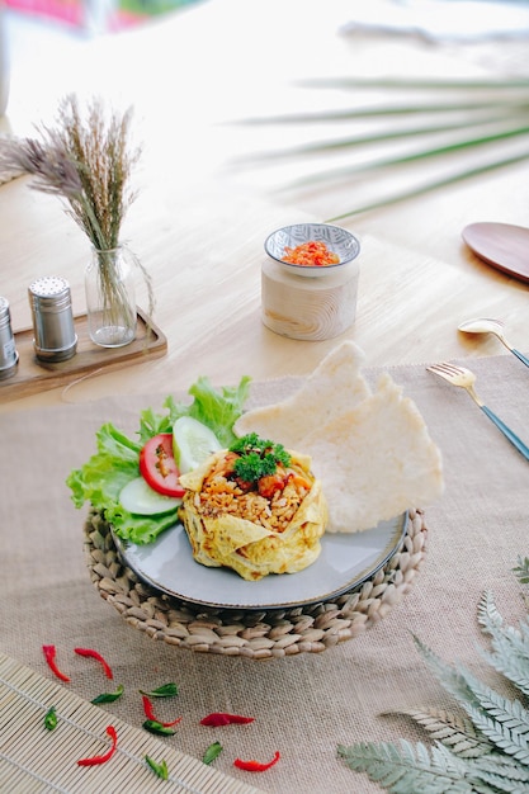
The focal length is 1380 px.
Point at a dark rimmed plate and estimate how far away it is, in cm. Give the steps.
Pixel: (270, 589)
Opposite edges: (138, 576), (397, 548)
Apparent span = sqrt((397 - 138)**2 + (576 - 548)**2) = 261 px
Real span ~ 20.9 cm
Distance = focal length * real span / apparent span = 1380 * 20.9 / 261 = 110.5 cm
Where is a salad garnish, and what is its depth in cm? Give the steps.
Pixel: (128, 453)
Opposite edges: (79, 507), (246, 376)
Apparent span = sqrt((246 - 79)**2 + (507 - 376)**2) = 212 px
Real span ~ 18.6 cm
Distance = focal length * real span / apparent span = 1380 * 18.6 / 212 = 121.1 cm
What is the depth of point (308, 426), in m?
1.227
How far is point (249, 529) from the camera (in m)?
1.092
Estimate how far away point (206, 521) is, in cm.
110.9
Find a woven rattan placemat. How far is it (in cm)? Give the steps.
Pixel: (255, 622)
Opposite edges: (100, 594), (395, 604)
Apparent span = sqrt((395 - 100)**2 + (604 - 594)**2) = 295 px
Real span ~ 23.4 cm
Distance = focal length * real span / apparent span = 1380 * 23.4 / 295 = 109.5 cm
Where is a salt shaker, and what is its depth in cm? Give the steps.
Pixel: (52, 318)
Opposite edges: (47, 275), (57, 360)
Apparent span = sqrt((57 - 47)**2 + (360 - 275)**2) = 86 px
Real span ~ 9.2 cm
Distance = focal length * real span / apparent span = 1380 * 9.2 / 86 = 147.6 cm
